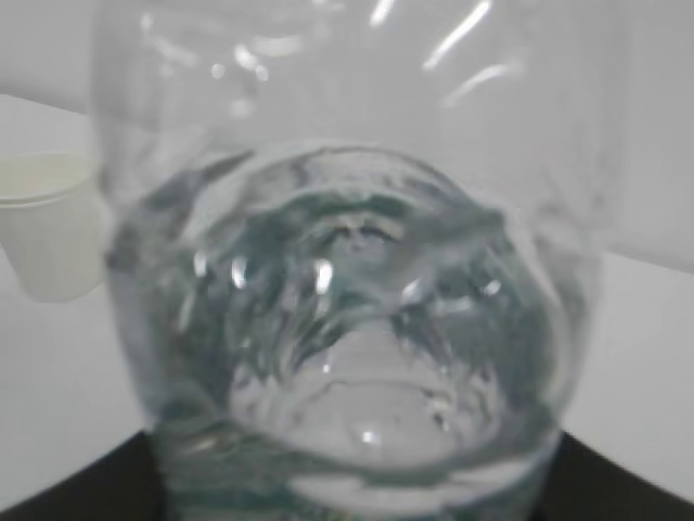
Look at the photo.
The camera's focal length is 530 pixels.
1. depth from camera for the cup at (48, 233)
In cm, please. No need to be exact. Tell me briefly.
The cup at (48, 233) lies at roughly 34 cm from the camera.
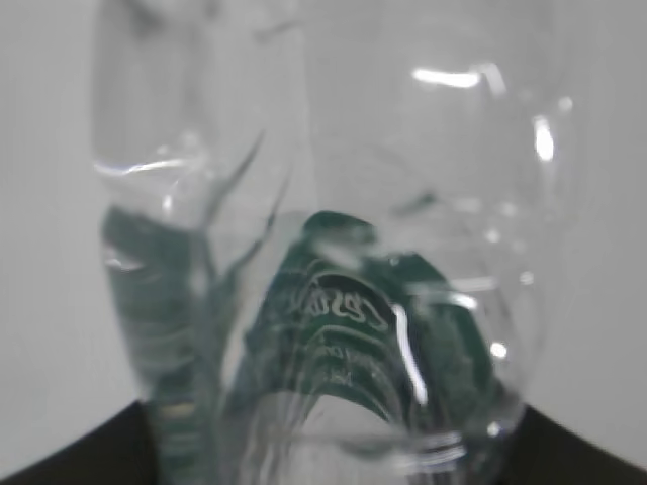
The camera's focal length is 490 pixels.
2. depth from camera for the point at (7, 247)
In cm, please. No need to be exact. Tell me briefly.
The point at (7, 247) lies at roughly 25 cm from the camera.
